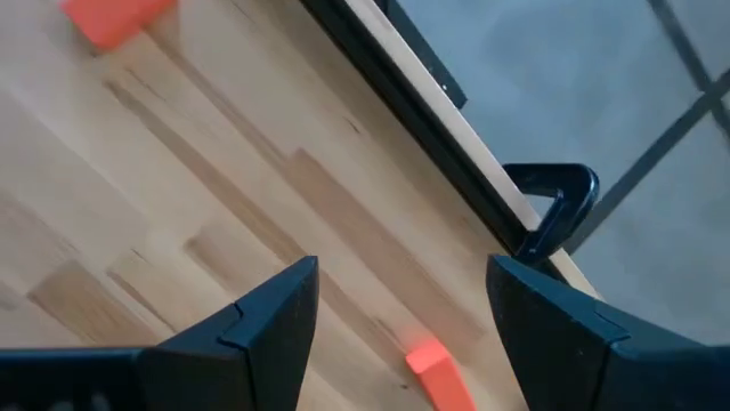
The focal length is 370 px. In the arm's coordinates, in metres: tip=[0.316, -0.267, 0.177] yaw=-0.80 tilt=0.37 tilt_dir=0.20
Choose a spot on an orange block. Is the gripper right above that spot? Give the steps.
Orange block: at (429, 360)
Where the gripper would land: (336, 218)
Error right in the picture ≈ 0.072 m
Error up in the picture ≈ -0.113 m
Picture right, in the arm's axes = (cos(yaw), sin(yaw)) = (cos(-0.80), sin(-0.80)) = (0.697, -0.717)
Picture up, in the arm's axes = (-sin(yaw), cos(yaw)) = (0.717, 0.697)
Move = error right × picture right + error up × picture up = 0.072 × (0.697, -0.717) + (-0.113) × (0.717, 0.697) = (-0.031, -0.130) m
Goal = tip + move = (0.316, -0.267) + (-0.031, -0.130) = (0.285, -0.397) m
Distance to move = √((-0.031)² + (-0.130)²) = 0.134 m
Lined up (within 0.02 m)? 0.134 ≥ 0.02, so no
